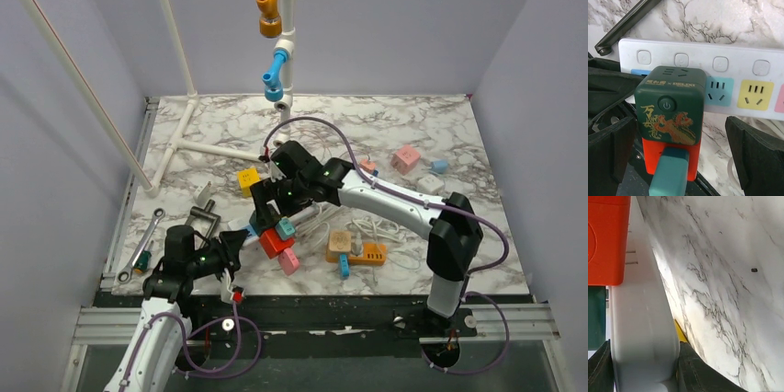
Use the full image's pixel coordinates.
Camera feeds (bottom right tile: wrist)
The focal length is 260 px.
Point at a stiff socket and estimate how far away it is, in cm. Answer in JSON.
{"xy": [640, 320], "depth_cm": 11.9}
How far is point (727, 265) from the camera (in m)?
0.204
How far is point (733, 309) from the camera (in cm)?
21.6
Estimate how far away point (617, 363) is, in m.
0.111
